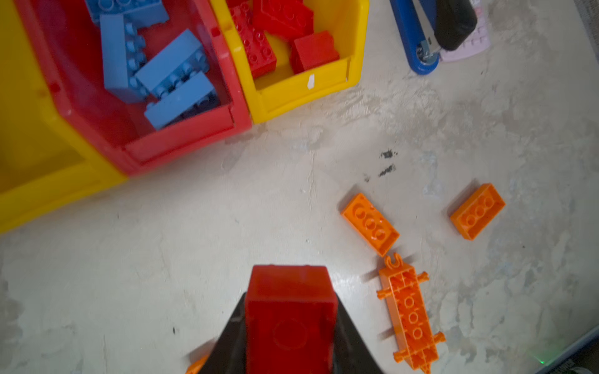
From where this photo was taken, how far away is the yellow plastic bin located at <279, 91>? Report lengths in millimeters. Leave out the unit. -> 192
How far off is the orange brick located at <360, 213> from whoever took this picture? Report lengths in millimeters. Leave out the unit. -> 236
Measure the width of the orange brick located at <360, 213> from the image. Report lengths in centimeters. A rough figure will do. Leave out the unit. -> 3
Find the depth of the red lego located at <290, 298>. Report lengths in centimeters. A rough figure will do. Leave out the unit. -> 7
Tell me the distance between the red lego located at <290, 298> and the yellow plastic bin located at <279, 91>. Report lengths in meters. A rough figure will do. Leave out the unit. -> 0.17
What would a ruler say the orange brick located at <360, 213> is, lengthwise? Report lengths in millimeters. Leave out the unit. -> 65
